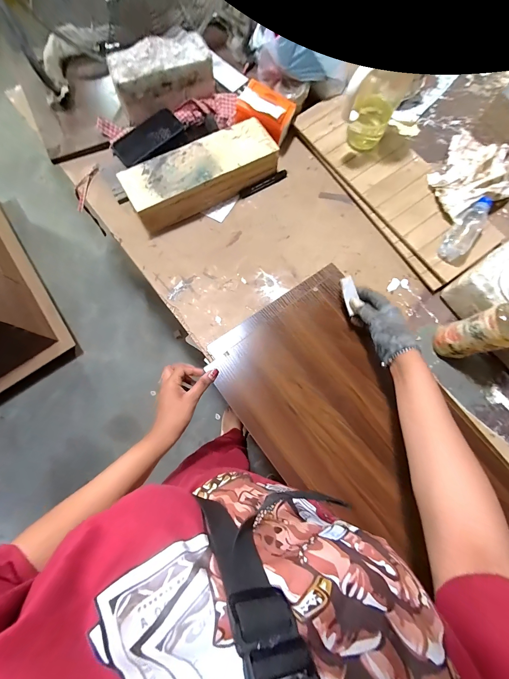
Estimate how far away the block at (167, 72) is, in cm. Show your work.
Edge pixels: (115, 90), (211, 53)
Physical size across the line of sight ~ 24.1 cm
Apparent size = sqrt((211 - 115)**2 + (90 - 53)**2) = 103 px
Focal length ~ 280 px
Depth = focal length * physical size / apparent size = 280 * 24.1 / 103 = 65.5 cm
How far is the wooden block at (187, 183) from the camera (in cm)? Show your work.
Edge pixels: (132, 206), (274, 140)
Physical size across the line of sight ~ 34.9 cm
Apparent size = sqrt((274 - 132)**2 + (206 - 140)**2) = 157 px
Depth = focal length * physical size / apparent size = 280 * 34.9 / 157 = 62.2 cm
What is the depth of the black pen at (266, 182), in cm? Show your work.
Edge pixels: (239, 196), (287, 172)
Physical size across the line of sight ~ 12.7 cm
Apparent size = sqrt((287 - 239)**2 + (196 - 172)**2) = 54 px
Depth = focal length * physical size / apparent size = 280 * 12.7 / 54 = 65.9 cm
